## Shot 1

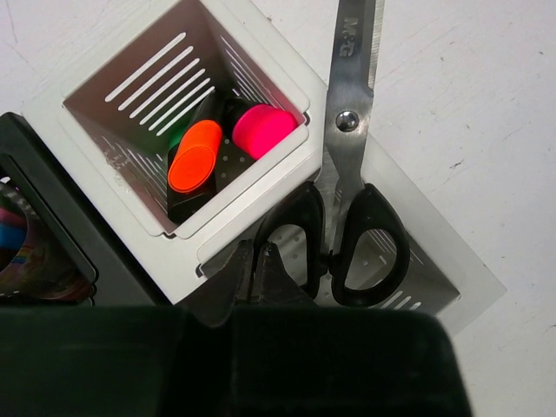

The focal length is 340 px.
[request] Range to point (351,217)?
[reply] 4.8 inches
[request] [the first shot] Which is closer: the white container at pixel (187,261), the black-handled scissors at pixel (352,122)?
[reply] the black-handled scissors
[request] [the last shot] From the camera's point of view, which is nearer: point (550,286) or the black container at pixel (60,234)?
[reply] the black container at pixel (60,234)
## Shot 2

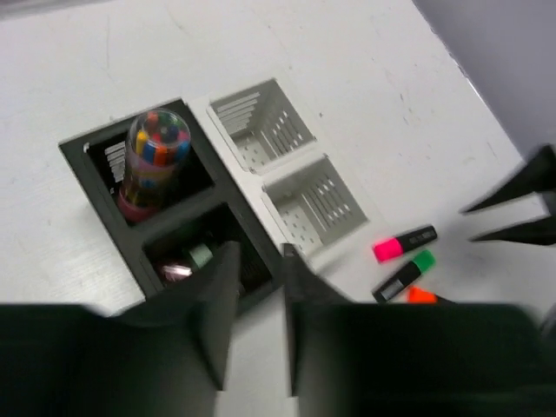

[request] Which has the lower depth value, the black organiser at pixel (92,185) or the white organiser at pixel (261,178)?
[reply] the black organiser
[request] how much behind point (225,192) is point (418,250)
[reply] 7.7 inches
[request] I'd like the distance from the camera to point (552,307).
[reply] 20.6 inches
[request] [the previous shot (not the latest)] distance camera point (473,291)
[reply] 5.2 inches
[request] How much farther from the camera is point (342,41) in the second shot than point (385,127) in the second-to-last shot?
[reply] 11.2 inches
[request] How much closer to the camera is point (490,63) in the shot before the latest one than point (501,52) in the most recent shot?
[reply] 13.4 inches
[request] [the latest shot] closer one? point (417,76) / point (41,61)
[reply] point (41,61)
